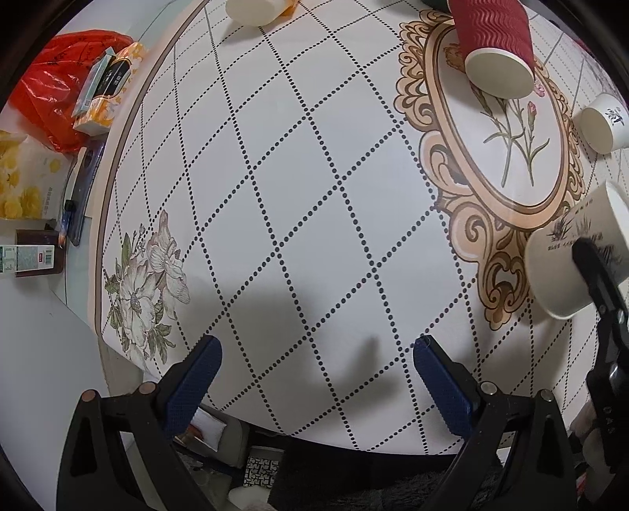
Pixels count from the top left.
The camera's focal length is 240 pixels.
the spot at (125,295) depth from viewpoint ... 0.205 m
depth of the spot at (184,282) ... 0.185 m
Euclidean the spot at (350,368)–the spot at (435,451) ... 0.128 m
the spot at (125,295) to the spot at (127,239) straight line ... 0.062 m
